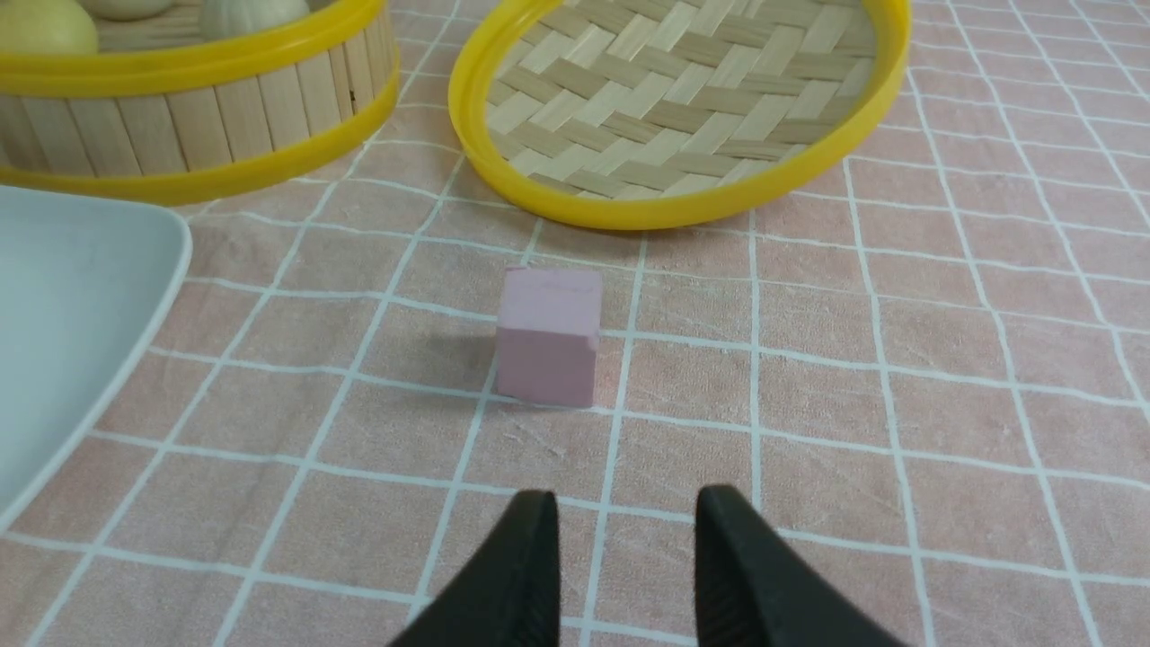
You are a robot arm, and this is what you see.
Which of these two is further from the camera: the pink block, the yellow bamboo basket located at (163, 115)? the yellow bamboo basket
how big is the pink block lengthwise 4.7 centimetres
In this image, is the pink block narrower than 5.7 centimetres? yes
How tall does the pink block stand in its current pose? 3.5 centimetres
